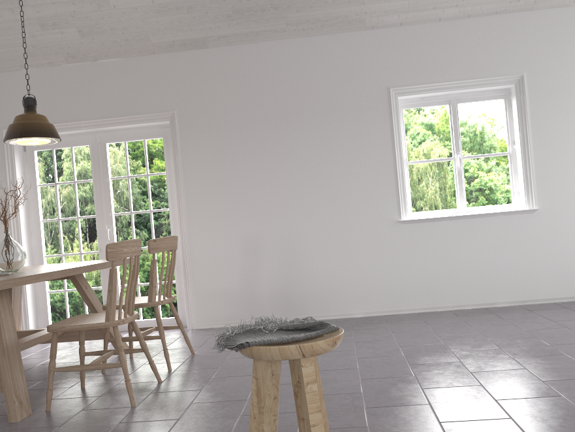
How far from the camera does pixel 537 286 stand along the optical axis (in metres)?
5.24

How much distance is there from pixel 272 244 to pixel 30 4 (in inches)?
118

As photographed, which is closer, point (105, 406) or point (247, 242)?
point (105, 406)

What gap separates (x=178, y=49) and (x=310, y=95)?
1.33 m

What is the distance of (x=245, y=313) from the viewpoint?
545 centimetres

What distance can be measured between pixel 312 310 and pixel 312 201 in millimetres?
1019

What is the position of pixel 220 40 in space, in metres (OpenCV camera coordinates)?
(-0.63, -1.64, 5.43)

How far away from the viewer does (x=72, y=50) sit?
5.48m

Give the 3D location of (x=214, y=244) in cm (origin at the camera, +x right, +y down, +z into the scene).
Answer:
(-69, 27, 548)

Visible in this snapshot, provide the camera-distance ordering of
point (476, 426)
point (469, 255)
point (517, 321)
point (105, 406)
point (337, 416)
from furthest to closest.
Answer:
point (469, 255) > point (517, 321) > point (105, 406) > point (337, 416) > point (476, 426)

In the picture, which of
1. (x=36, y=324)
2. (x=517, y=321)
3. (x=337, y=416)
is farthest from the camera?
(x=36, y=324)

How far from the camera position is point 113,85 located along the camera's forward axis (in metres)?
5.58

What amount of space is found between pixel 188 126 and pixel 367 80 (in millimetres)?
1732

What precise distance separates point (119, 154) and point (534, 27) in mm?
4097

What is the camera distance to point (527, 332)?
13.4ft

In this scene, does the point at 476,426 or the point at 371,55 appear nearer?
the point at 476,426

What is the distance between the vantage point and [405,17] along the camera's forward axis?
5.29 meters

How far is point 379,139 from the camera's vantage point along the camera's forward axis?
5.37 m

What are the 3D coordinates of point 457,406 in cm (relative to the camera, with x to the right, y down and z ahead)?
(79, 88, 266)

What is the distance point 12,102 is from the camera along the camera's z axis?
223 inches

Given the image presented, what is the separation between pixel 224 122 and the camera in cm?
548

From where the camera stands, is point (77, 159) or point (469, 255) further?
point (77, 159)

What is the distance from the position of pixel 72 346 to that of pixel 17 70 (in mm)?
2724
